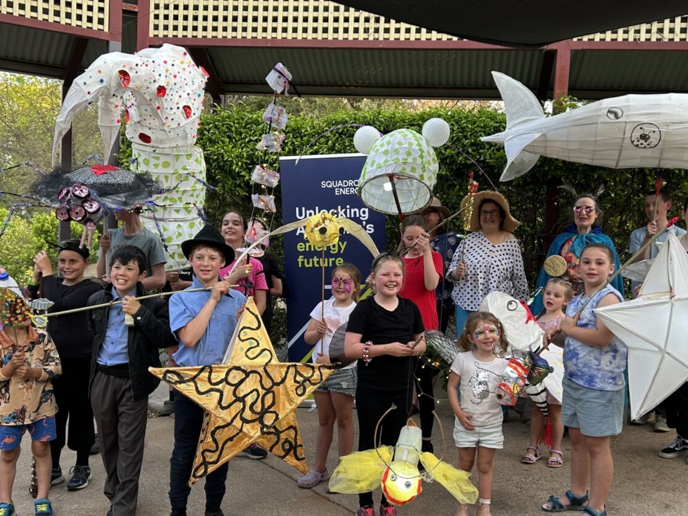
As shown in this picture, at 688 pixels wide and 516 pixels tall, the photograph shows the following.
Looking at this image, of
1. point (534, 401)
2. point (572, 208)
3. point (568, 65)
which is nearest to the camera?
point (534, 401)

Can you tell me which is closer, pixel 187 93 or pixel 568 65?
pixel 187 93

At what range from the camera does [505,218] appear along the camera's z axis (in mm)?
4565

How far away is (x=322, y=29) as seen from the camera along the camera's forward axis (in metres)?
8.66

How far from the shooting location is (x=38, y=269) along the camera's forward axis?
392cm

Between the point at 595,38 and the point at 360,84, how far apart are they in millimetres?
3660

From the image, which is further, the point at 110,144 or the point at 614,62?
the point at 614,62

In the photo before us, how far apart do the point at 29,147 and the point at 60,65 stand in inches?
581

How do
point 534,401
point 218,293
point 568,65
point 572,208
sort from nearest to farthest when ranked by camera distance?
point 218,293
point 534,401
point 572,208
point 568,65

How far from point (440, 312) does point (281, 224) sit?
5.75 ft

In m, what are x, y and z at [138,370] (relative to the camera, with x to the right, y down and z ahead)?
(-1.05, 0.58, 3.33)

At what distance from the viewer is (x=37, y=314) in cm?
349

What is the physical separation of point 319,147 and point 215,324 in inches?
117

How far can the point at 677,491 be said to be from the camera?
11.9 feet

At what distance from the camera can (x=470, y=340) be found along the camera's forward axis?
339cm

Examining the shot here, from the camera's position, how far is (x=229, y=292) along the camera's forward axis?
346cm

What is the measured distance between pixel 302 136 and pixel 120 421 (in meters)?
3.38

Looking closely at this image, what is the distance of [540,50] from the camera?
8.83 meters

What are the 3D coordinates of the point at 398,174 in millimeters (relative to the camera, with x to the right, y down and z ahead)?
(363, -555, 4254)

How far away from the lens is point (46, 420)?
3510 millimetres

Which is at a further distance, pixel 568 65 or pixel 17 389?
pixel 568 65

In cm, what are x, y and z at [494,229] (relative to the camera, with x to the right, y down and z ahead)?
(108, -21, 453)

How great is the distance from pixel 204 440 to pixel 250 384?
0.33 metres
